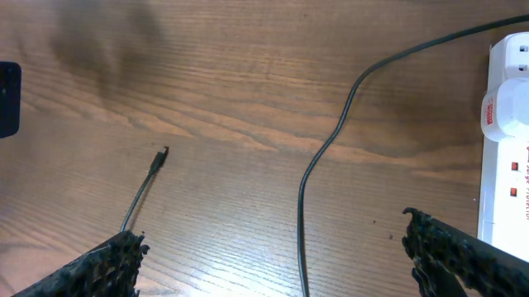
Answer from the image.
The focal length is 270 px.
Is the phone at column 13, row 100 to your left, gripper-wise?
yes
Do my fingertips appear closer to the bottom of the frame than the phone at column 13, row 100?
Yes.
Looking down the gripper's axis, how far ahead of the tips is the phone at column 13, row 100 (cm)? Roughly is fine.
19 centimeters in the pointing direction.
